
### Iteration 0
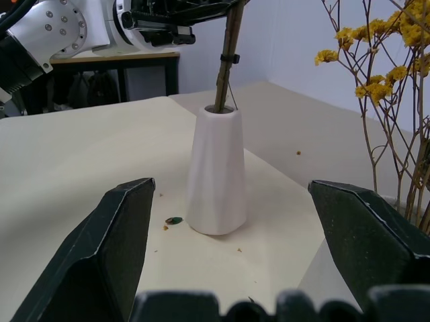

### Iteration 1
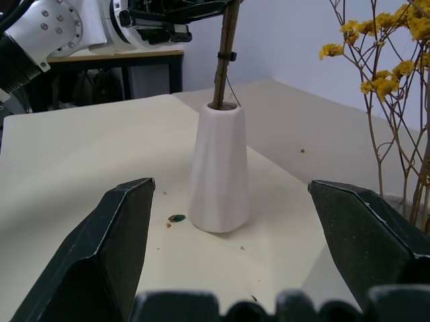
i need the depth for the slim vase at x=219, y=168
289 millimeters from the camera.

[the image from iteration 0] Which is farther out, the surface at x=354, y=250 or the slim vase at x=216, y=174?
The farther one is the slim vase at x=216, y=174.

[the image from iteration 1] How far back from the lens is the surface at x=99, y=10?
The camera is 254 millimeters from the surface at x=99, y=10.

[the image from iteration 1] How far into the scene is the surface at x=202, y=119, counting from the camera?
Approximately 278 millimeters.

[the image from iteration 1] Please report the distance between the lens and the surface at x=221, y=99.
Depth: 280 millimeters.

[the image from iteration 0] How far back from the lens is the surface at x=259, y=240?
It's roughly 337 millimeters from the lens.

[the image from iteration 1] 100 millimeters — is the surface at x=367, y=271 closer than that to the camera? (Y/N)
Y.

